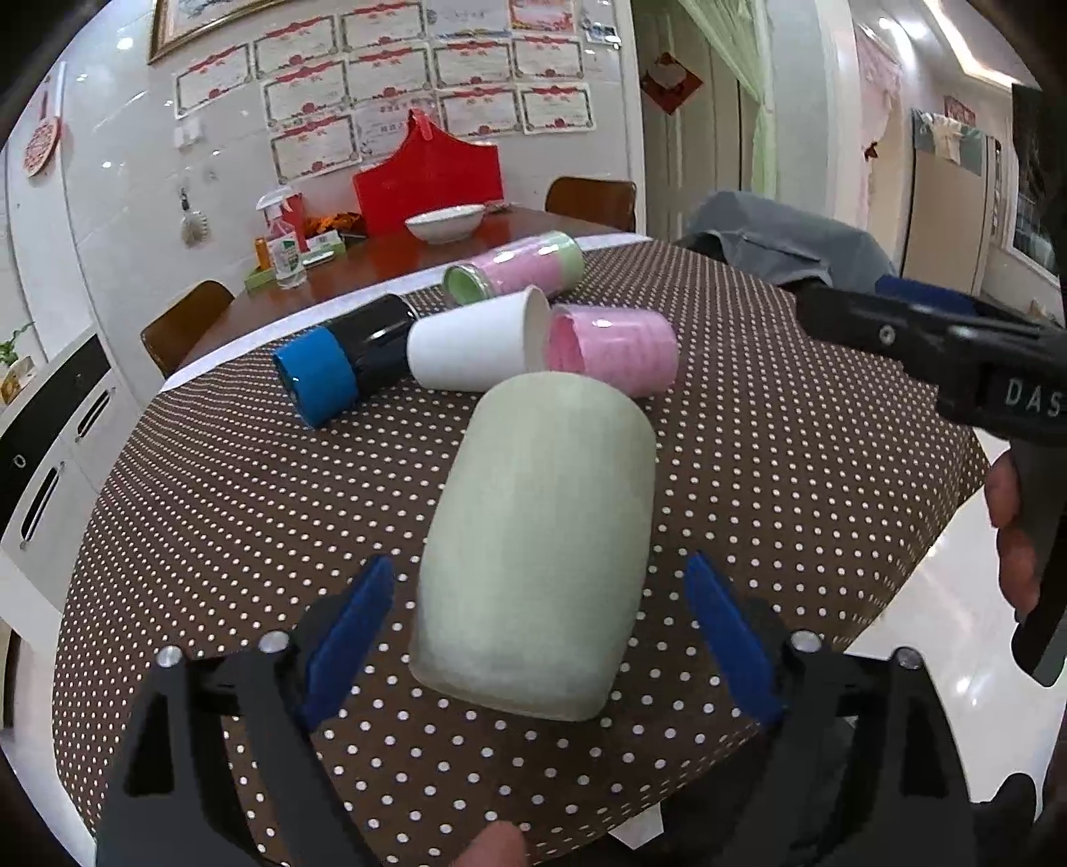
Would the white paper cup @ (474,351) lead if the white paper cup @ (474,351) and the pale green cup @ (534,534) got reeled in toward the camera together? No
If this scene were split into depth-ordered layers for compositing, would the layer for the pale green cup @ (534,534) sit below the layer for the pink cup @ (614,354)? No
